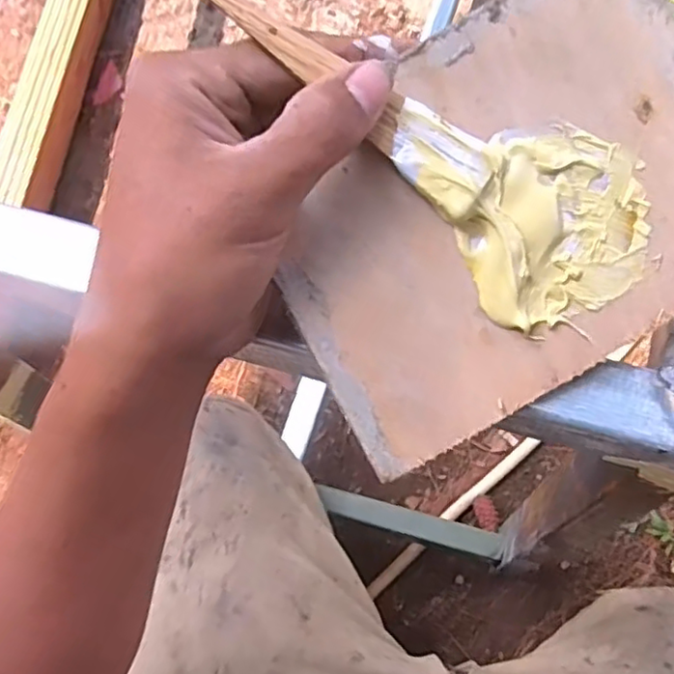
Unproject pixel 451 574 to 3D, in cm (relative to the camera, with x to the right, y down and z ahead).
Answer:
(14.3, 29.5, 78.1)

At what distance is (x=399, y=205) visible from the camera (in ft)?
0.794

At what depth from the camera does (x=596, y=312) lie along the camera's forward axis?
0.797 feet

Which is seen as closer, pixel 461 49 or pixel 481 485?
pixel 461 49

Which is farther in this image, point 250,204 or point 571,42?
point 571,42

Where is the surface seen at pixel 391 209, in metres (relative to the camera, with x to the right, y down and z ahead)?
(0.021, -0.046, 0.243)

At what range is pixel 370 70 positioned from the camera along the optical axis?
22.4 centimetres

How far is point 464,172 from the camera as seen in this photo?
0.770 ft

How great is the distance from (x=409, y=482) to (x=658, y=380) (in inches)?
24.14

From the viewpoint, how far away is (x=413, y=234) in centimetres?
24.2

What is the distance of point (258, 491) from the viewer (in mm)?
582

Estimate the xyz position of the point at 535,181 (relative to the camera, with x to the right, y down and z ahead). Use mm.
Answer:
(74, -57, 239)

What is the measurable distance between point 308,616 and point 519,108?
1.404ft

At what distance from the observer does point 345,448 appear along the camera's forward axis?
0.865 m

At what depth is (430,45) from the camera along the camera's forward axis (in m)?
0.237

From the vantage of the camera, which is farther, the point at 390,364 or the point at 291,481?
the point at 291,481

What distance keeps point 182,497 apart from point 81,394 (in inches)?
14.02

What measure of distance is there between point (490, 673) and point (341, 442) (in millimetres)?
389

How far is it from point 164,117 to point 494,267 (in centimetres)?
12.2

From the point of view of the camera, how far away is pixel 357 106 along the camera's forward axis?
0.718ft

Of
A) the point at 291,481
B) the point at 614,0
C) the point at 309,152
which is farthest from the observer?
the point at 291,481

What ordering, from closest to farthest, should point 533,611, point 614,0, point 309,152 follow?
point 309,152 → point 614,0 → point 533,611

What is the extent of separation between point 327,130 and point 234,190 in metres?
0.035
